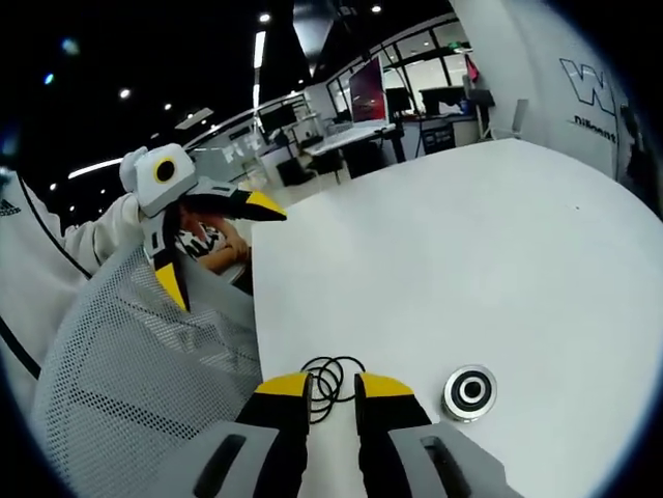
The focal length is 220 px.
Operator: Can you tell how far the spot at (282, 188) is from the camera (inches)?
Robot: 128.7 inches
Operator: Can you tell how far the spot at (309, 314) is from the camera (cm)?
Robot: 24.1 centimetres
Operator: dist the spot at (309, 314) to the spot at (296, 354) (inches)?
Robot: 2.0 inches
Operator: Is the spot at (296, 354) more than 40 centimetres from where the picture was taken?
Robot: No
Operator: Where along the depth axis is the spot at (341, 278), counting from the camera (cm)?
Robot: 27.2 centimetres
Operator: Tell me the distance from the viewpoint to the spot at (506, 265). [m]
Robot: 0.200 metres
